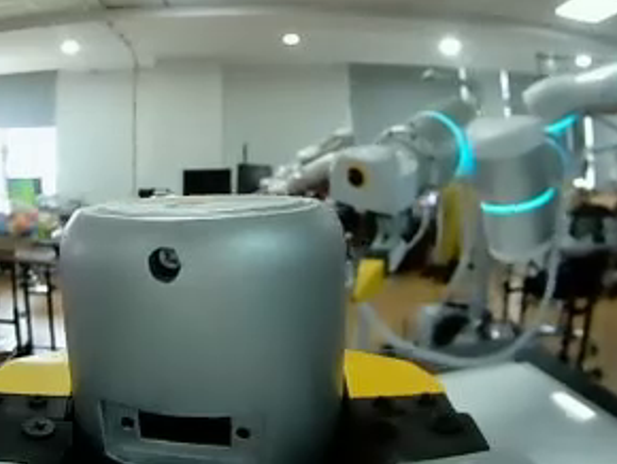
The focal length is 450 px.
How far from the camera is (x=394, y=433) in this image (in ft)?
0.24

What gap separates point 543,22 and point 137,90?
4.57 meters

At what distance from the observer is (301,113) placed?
497.4 cm

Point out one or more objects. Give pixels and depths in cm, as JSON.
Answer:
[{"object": "probe", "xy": [205, 339], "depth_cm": 6.7}]

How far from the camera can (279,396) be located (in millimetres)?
71

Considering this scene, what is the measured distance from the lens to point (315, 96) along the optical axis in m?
4.99

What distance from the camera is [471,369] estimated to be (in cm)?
69.9

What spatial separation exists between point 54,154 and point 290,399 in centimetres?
523.8

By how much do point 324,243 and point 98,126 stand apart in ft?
16.83

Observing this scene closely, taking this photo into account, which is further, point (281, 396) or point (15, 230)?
point (15, 230)

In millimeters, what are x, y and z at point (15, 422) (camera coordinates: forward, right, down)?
(65, -50, 38)

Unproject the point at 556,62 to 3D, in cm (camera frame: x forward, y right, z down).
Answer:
(431.4, 290.7, -173.0)

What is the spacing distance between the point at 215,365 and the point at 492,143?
0.52 m

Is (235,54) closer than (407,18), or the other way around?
(407,18)

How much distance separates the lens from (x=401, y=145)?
514mm

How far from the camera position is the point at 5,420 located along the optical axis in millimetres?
65

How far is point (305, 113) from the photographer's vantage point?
498.2 centimetres

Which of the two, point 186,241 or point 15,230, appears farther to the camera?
point 15,230
